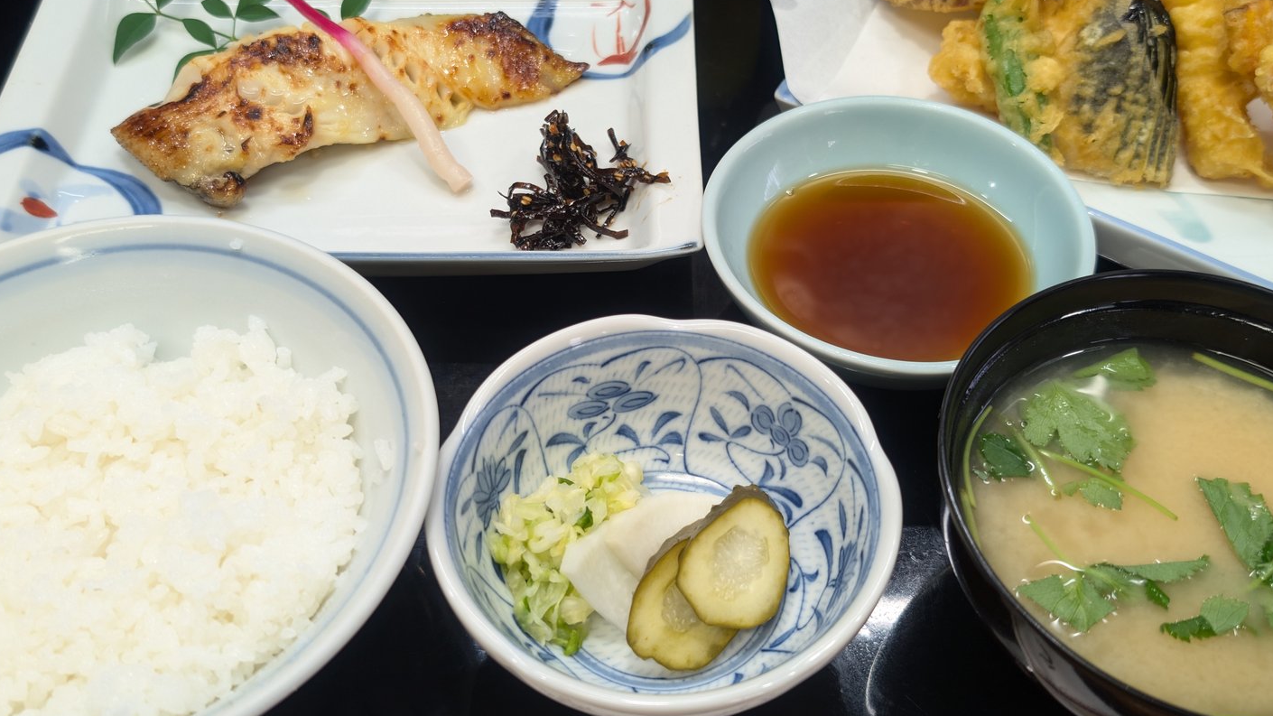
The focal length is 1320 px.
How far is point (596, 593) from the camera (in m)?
0.292
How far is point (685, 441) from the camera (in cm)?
33.2
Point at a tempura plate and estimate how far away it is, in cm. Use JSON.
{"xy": [1242, 218], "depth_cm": 40.0}
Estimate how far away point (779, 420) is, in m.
0.318
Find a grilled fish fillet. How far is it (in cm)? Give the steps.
Location: (329, 94)
Opposite edges: (118, 142), (577, 60)
Span in pixels = √((577 - 118)² + (142 - 60)²) = 466 px
Real span ≈ 14.3 cm
Distance from the camera = focal length · real span / span in pixels = 1320 · 14.3 / 466 = 40.5 cm
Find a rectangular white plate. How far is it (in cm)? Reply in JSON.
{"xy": [368, 181], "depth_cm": 41.3}
